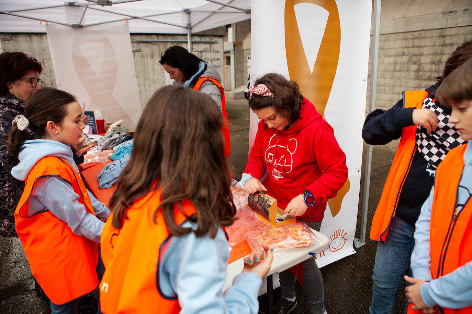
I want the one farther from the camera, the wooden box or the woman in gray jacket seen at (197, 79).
the woman in gray jacket
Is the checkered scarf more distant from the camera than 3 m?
nope
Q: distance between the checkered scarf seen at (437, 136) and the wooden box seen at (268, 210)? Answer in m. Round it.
0.6 m
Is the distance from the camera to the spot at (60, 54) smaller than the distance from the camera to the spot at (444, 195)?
nope
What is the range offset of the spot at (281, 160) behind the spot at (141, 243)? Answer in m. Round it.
0.7 m
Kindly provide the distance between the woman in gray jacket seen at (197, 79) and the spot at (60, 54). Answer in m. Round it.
1.8 m
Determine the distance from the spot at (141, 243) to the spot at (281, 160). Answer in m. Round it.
0.8 m
